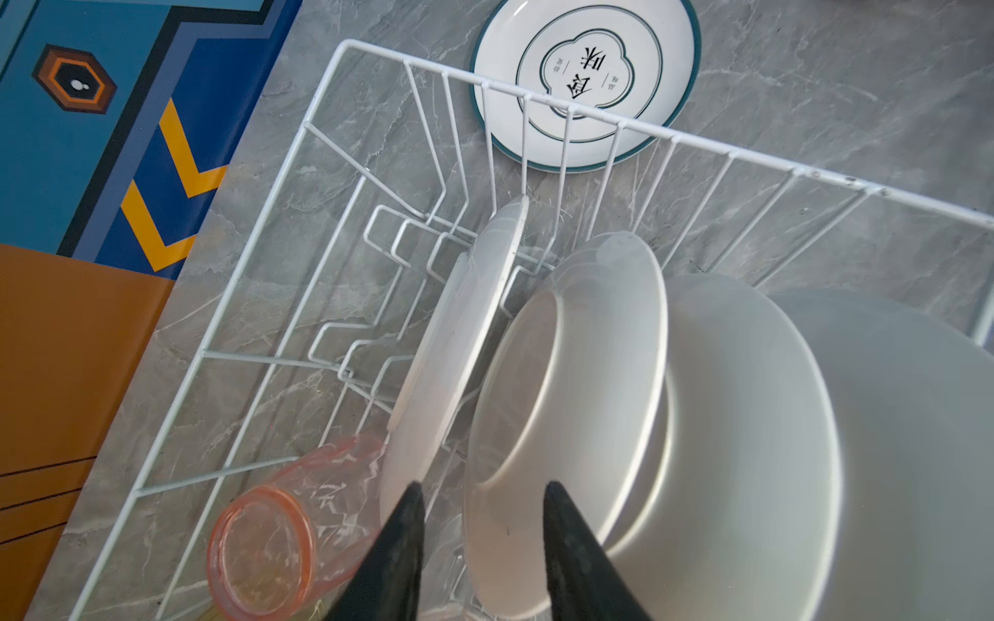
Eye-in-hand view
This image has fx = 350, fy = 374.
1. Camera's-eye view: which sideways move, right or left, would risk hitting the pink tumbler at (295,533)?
left
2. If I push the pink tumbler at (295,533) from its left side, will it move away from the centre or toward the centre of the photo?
toward the centre
